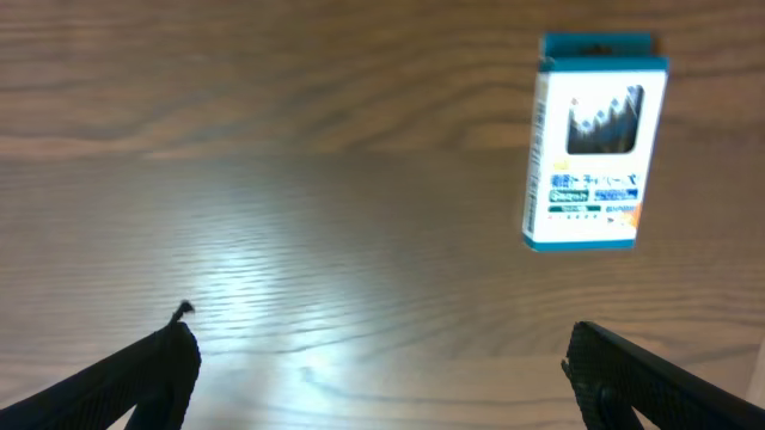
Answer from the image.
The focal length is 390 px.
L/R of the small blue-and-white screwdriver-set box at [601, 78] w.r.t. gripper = right
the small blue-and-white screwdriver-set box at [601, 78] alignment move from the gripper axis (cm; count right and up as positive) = [14, 5]
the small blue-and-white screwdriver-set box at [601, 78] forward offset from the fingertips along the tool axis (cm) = 19
